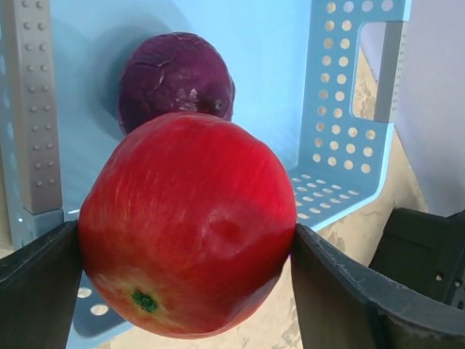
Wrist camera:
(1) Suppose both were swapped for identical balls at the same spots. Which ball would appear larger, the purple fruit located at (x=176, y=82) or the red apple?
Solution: the red apple
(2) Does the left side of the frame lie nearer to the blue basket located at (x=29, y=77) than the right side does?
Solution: yes
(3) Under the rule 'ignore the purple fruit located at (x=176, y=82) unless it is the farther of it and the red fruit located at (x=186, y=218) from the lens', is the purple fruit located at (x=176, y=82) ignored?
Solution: no
